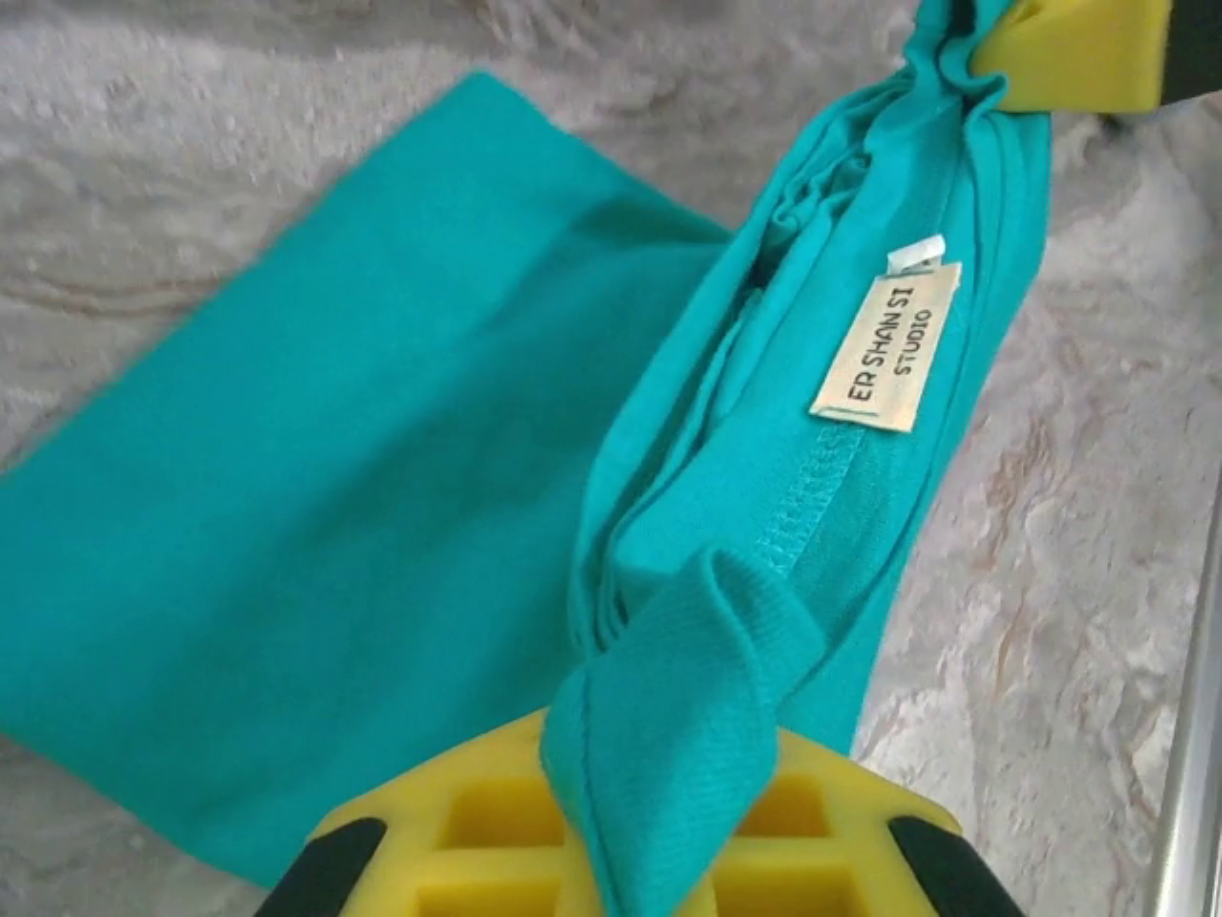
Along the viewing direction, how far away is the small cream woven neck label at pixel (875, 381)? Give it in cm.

13.1

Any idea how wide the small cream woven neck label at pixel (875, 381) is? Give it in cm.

1.6

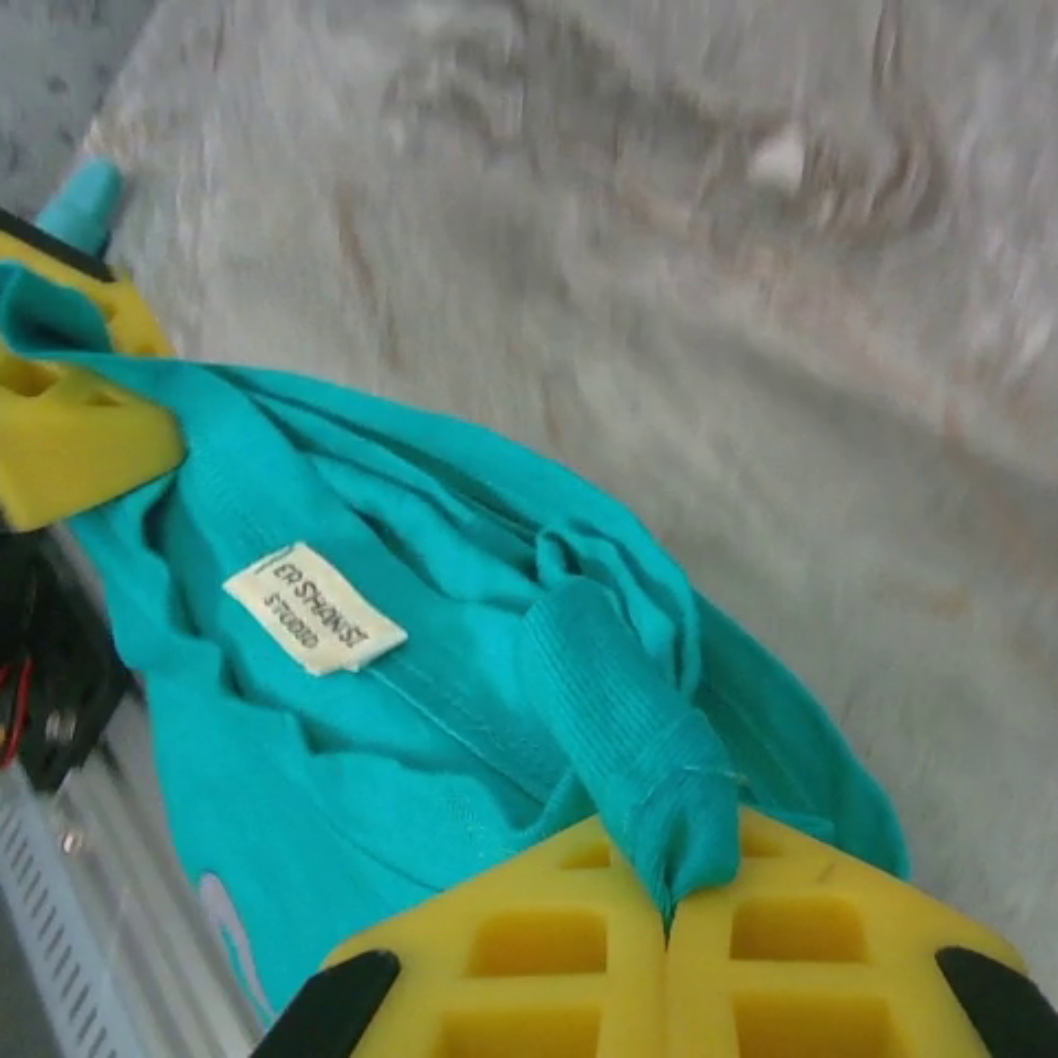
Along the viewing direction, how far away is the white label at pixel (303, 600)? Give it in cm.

14.2

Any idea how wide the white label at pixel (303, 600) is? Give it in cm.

1.4

